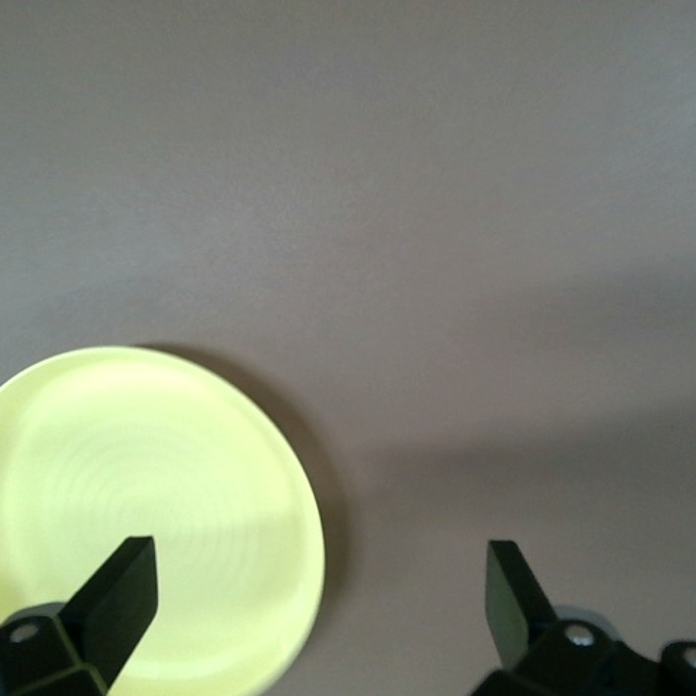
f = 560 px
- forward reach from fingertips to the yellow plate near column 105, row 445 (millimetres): 104
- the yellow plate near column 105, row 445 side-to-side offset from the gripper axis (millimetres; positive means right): -112
